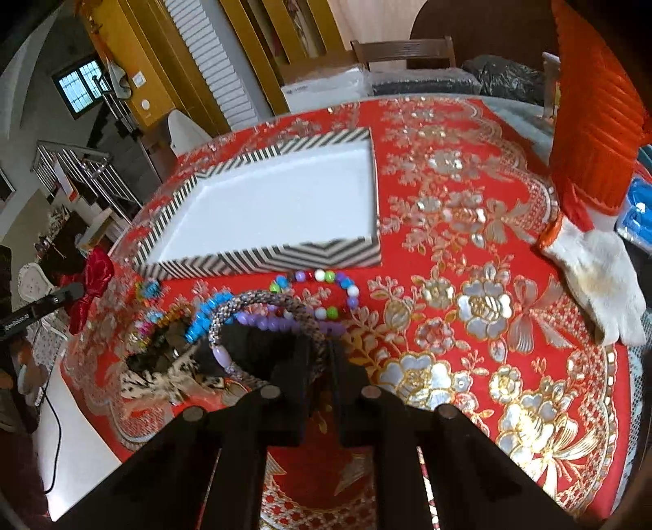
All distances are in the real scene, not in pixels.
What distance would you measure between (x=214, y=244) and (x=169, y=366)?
0.17m

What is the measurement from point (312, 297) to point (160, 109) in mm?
1432

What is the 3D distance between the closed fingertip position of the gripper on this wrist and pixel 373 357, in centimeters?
5.7

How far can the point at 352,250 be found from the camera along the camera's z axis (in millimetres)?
195

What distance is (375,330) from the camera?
17.7 centimetres

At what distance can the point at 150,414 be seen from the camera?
0.604 feet

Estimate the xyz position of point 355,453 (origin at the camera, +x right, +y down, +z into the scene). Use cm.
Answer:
(2.6, 11.1, 13.0)

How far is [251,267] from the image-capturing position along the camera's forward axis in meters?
0.24

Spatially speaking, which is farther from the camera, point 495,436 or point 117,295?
point 117,295

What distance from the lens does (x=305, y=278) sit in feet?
0.73

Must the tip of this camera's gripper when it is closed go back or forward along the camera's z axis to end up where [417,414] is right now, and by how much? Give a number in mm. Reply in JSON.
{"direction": "back", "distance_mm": 62}

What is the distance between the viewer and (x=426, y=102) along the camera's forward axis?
41.1 cm

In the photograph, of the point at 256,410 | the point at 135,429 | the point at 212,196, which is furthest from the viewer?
the point at 212,196

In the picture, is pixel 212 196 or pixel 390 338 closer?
pixel 390 338

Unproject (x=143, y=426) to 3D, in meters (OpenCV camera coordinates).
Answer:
(-0.175, 0.151, 0.177)

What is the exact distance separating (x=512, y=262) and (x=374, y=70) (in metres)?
1.02

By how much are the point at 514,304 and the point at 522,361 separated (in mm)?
47

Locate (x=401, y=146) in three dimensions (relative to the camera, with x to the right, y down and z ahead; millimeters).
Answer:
(129, -198, 318)

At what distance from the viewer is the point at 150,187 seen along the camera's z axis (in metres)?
2.17

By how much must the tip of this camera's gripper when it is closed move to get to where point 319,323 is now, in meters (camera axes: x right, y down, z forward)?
(0.002, -0.003, 0.058)

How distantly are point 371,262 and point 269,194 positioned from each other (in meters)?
0.19

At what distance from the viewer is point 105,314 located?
316 mm

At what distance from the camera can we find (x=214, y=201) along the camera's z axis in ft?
1.23

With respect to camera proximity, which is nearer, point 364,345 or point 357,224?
point 364,345

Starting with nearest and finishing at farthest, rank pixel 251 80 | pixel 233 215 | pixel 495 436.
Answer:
pixel 495 436, pixel 233 215, pixel 251 80

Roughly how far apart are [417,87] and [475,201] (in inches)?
20.44

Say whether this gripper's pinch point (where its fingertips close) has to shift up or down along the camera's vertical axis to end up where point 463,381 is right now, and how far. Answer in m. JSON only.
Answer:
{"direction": "down", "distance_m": 0.031}
